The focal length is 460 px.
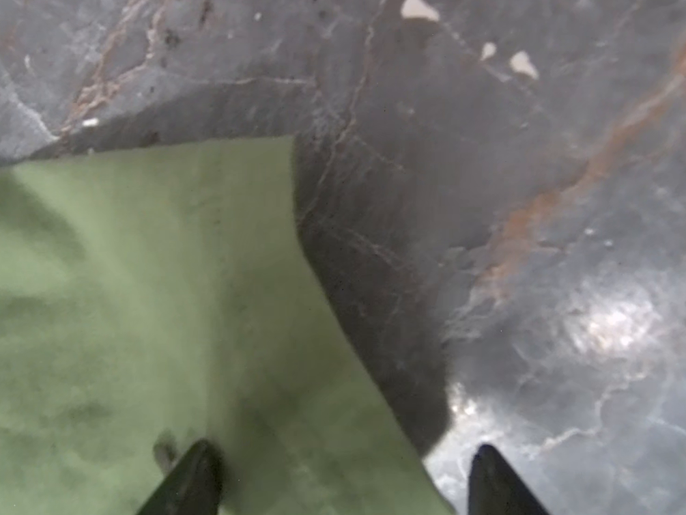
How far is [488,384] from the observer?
4.49 inches

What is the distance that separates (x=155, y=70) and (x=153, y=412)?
0.250 ft

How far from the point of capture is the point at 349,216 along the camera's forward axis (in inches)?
4.29

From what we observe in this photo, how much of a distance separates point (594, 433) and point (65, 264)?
13.1cm

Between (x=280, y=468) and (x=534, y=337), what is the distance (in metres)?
0.062

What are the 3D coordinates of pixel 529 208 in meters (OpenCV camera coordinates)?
(0.041, -0.010, 0.100)

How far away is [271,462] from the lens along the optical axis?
0.095m

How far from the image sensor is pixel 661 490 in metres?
0.113

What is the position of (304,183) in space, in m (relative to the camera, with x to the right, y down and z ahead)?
(-0.009, -0.017, 0.109)

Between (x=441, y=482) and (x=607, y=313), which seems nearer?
(x=607, y=313)

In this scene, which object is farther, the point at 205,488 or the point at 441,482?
the point at 441,482

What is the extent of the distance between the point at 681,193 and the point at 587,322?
3.2cm

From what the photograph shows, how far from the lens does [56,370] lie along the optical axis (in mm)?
116

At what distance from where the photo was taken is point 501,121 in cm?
9.5

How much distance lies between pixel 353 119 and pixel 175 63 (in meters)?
0.045

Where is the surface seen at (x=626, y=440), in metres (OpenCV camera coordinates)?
(0.066, 0.039, 0.111)

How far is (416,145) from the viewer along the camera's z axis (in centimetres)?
10.1

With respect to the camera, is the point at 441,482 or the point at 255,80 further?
the point at 441,482

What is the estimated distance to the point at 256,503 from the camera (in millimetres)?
96

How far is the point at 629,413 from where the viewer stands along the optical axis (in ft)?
0.357
